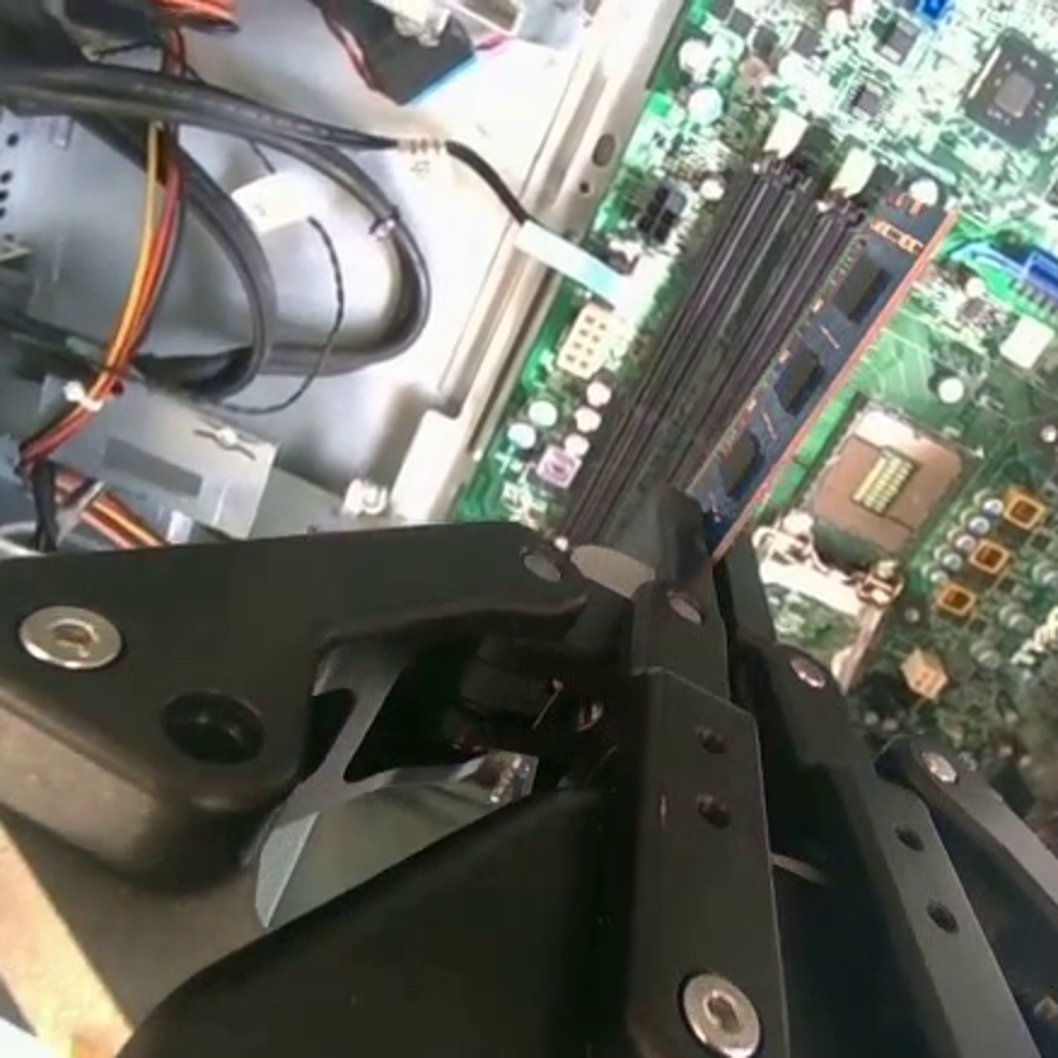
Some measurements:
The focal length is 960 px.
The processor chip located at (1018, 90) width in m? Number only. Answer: 0.023
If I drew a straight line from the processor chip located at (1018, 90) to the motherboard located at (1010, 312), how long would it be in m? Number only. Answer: 0.060
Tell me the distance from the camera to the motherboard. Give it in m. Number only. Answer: 0.283
